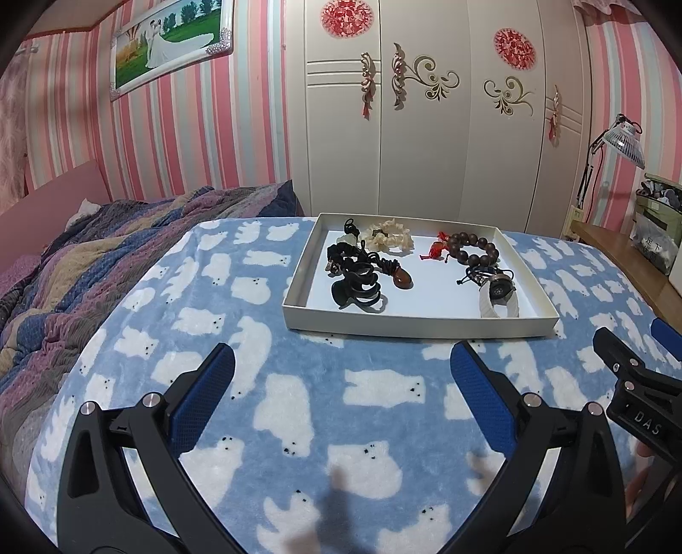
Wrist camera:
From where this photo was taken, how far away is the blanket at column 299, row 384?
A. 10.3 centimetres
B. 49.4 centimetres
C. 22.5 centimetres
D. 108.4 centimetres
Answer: C
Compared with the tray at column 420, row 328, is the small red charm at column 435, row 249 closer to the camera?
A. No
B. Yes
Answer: A
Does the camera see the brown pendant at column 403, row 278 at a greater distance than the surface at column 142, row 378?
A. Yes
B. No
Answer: A
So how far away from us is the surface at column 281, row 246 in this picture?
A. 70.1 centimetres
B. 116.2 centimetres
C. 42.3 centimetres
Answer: C
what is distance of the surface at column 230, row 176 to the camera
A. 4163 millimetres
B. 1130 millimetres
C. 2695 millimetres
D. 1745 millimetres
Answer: D
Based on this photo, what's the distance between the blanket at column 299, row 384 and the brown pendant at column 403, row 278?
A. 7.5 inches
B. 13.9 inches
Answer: A
